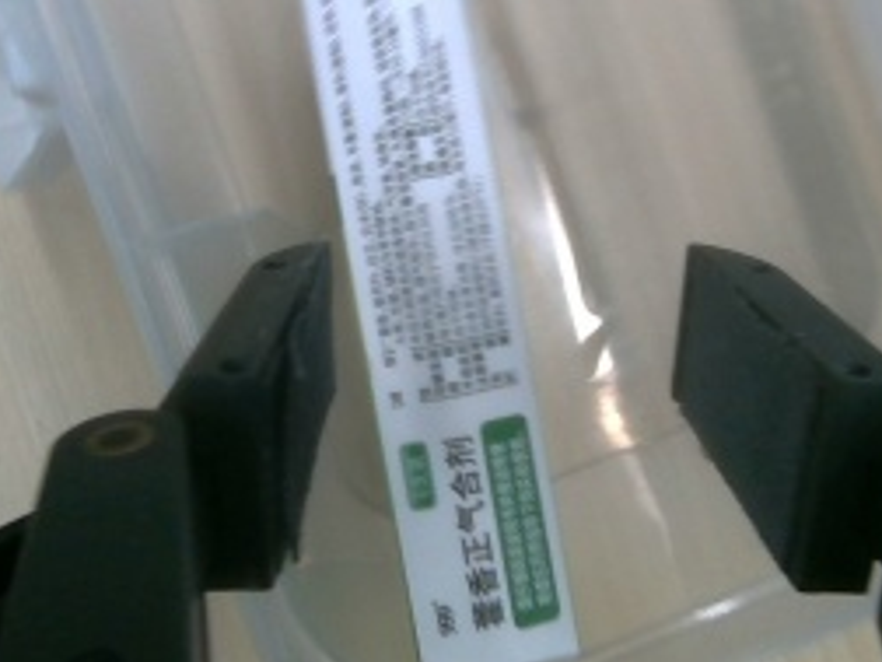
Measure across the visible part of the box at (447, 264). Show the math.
Actual span ≈ 2.6 cm
Edge pixels: (354, 282), (505, 254)
Span in the image = √((505 − 354)² + (282 − 254)²) = 154 px
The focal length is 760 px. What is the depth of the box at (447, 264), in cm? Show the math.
Distance = focal length × actual span ÷ span in the image = 760 × 2.6 ÷ 154 = 12.8 cm
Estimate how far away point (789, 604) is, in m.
0.232
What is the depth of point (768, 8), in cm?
23.6
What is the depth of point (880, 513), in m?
0.073
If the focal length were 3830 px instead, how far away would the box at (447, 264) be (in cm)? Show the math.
Distance = focal length × actual span ÷ span in the image = 3830 × 2.6 ÷ 154 = 64.7 cm
